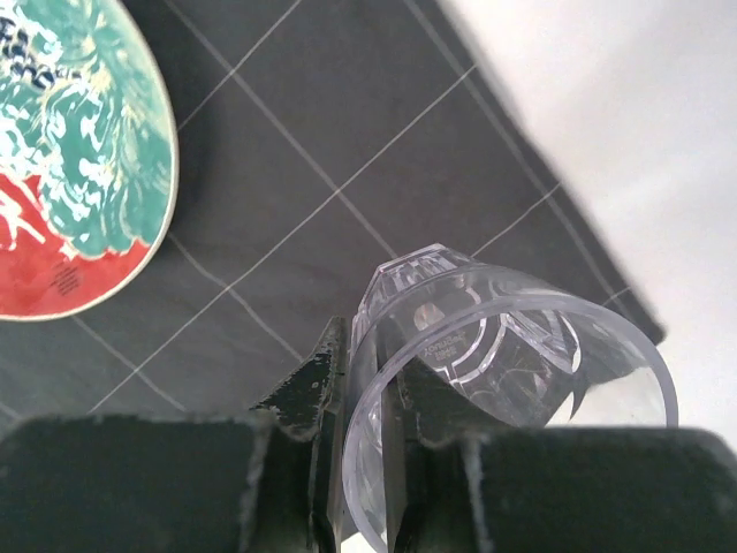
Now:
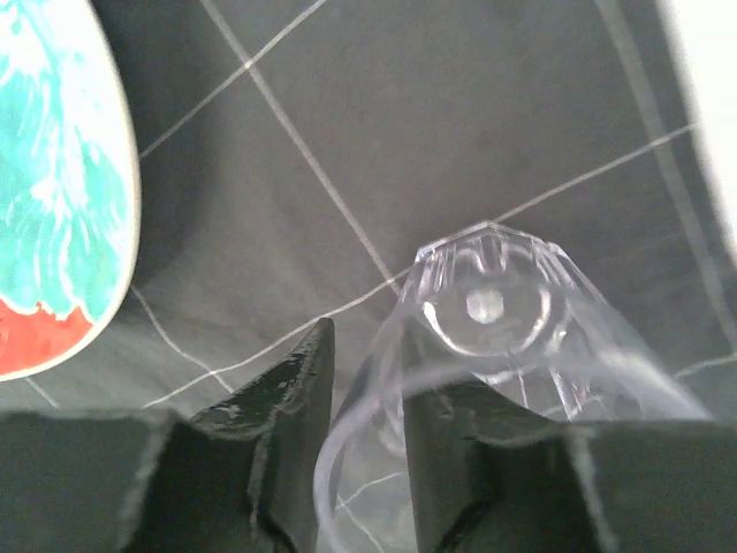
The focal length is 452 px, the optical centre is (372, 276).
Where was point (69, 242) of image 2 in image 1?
[127, 199]
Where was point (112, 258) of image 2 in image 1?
[160, 199]
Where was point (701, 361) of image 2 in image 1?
[530, 206]
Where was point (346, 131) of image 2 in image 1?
[293, 101]
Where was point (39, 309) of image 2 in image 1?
[106, 252]
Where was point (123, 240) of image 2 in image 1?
[168, 183]
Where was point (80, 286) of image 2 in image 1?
[136, 227]
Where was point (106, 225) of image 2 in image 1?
[155, 177]
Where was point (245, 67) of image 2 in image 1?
[230, 74]
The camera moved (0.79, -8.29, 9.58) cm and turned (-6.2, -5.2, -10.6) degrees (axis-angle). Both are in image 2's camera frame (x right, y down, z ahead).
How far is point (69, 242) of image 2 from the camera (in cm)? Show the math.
Match in image 1: (127, 199)
Lens distortion: small
Corrected for the turn = (127, 199) rotated by (6.2, 5.2, 10.6) degrees = (194, 112)
Disparity in y = 112 - 242 = -130 px
Pixels from centre = 112 - 276 = -164 px
Depth = (focal length · move down - pixels from centre · move ahead) / disparity = (452 · (-8.29) - (-164) · 9.58) / (-130) = (-3747.08 - (-1571.12)) / (-130) = -2175.96 / (-130) = 16.7 cm
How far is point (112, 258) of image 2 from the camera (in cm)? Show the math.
Match in image 1: (160, 199)
Lens distortion: small
Corrected for the turn = (160, 199) rotated by (6.2, 5.2, 10.6) degrees = (225, 117)
Disparity in y = 117 - 258 = -141 px
Pixels from centre = 117 - 276 = -159 px
Depth = (focal length · move down - pixels from centre · move ahead) / disparity = (452 · (-8.29) - (-159) · 9.58) / (-141) = (-3747.08 - (-1523.22)) / (-141) = -2223.86 / (-141) = 15.8 cm
